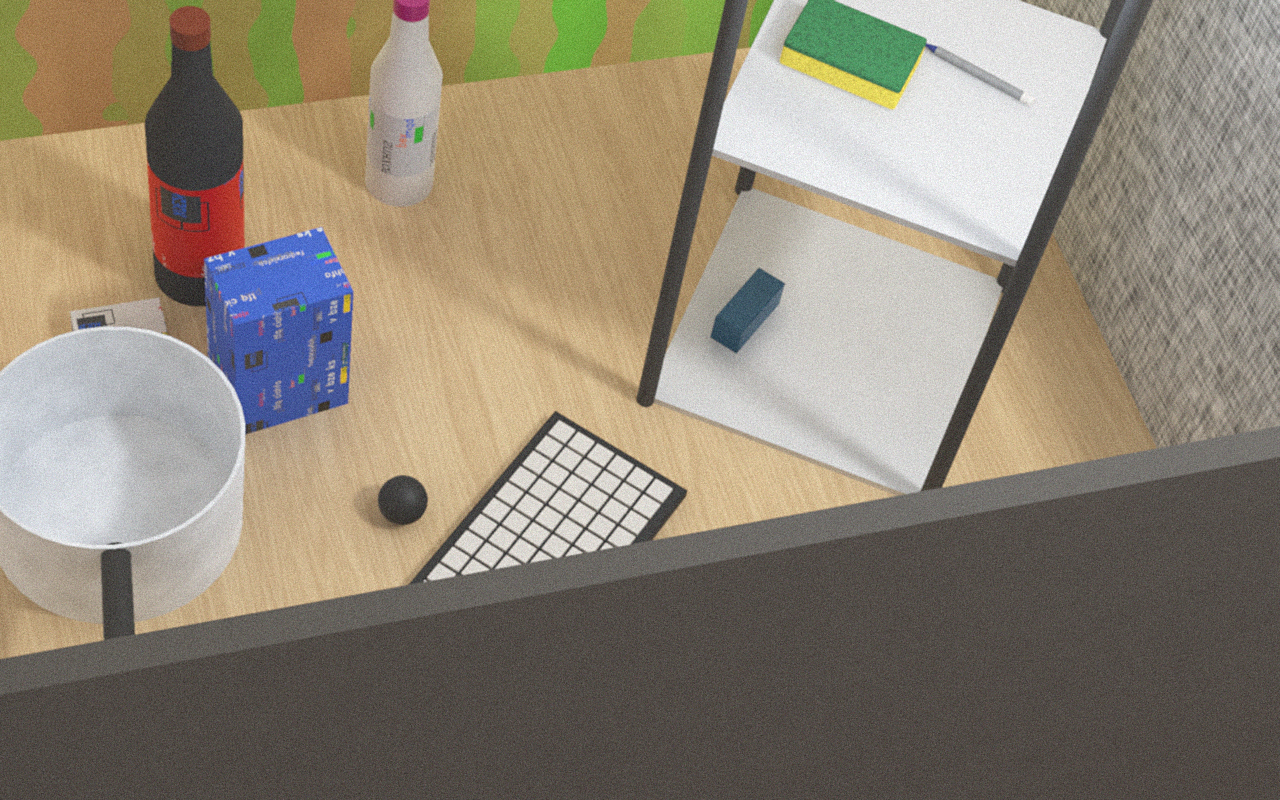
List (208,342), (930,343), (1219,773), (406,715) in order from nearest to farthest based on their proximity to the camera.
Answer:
1. (406,715)
2. (1219,773)
3. (208,342)
4. (930,343)

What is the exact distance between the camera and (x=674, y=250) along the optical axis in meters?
1.775

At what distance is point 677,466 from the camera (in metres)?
1.911

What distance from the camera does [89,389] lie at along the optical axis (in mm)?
1829

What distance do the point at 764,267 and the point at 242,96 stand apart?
64.6cm

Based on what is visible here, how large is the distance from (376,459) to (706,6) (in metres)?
0.801

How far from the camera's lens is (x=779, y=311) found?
201.1 cm

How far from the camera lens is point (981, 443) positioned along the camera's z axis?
1966 mm

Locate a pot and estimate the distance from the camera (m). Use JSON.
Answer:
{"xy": [118, 475], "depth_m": 1.832}

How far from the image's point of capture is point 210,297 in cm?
180.3

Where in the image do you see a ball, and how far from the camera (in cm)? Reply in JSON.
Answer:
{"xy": [402, 500], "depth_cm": 181.4}

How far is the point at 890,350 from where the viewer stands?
200.2 centimetres

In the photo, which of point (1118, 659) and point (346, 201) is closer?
point (1118, 659)

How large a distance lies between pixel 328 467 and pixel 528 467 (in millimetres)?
161

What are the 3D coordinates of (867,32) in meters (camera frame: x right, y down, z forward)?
(0.171, -0.276, 1.738)

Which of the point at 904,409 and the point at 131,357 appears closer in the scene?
the point at 131,357

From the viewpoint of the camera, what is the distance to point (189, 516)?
1.819 metres

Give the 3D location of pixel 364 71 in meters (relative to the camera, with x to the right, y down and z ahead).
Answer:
(-0.285, -0.340, 2.393)

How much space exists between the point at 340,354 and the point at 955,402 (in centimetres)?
52.8
